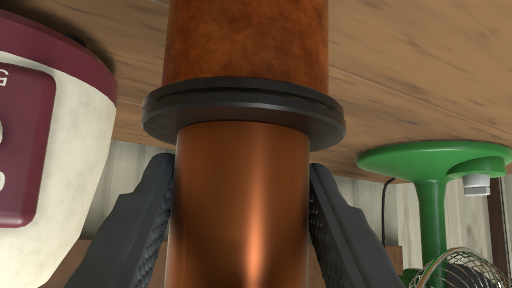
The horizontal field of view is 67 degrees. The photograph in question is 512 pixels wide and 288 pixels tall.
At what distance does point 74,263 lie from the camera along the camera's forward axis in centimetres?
50.3

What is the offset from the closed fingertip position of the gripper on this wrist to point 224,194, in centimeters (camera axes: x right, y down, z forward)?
(-0.3, 0.2, -4.4)

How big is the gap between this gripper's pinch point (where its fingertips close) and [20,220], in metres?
0.115

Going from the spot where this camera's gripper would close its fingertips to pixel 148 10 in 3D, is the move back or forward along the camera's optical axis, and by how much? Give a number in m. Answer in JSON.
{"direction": "forward", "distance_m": 0.055}

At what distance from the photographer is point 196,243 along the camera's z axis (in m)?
0.123

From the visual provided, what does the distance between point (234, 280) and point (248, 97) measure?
5.6 centimetres

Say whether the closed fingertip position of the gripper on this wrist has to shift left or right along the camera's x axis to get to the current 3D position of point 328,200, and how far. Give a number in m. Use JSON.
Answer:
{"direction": "right", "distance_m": 0.032}

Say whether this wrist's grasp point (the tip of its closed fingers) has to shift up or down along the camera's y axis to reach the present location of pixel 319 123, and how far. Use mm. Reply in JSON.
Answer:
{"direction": "up", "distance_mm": 21}

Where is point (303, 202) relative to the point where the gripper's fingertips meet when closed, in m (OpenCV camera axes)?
(0.023, 0.007, -0.031)

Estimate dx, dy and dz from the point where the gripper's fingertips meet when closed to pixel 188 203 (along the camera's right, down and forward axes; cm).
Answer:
(-1.6, 0.6, -3.9)

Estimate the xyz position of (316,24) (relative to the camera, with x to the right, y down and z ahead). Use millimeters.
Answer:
(22, -44, 143)

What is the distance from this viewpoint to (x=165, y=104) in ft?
0.406

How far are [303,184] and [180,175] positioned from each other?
0.043 metres

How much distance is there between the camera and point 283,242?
0.125m

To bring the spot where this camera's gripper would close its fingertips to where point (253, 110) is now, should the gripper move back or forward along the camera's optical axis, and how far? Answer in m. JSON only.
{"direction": "back", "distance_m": 0.048}

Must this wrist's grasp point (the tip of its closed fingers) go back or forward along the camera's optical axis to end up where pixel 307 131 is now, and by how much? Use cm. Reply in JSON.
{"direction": "back", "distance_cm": 2.6}

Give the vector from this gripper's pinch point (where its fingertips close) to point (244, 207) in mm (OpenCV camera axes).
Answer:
(3, 6, -45)

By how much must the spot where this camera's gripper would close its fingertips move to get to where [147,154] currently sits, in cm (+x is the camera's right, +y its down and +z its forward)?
(-16.8, 0.3, 45.5)

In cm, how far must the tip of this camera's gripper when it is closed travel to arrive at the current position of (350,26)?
12.3
